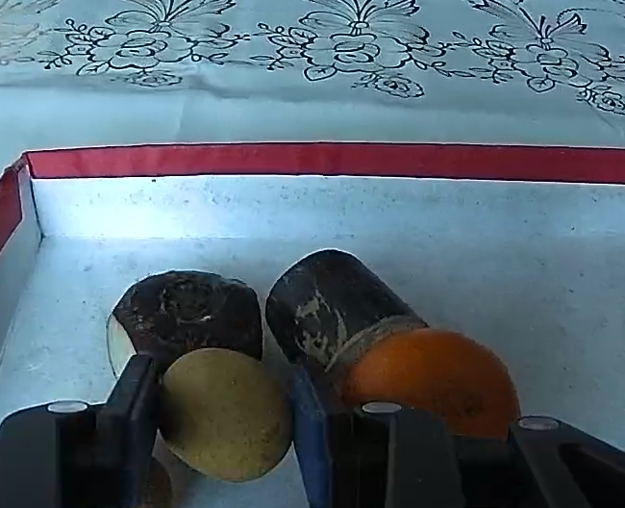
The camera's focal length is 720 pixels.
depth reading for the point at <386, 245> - 24.8 centimeters
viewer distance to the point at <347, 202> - 24.6 centimeters
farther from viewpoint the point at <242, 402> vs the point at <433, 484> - the point at <242, 402>
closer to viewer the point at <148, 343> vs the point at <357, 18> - the point at <148, 343>
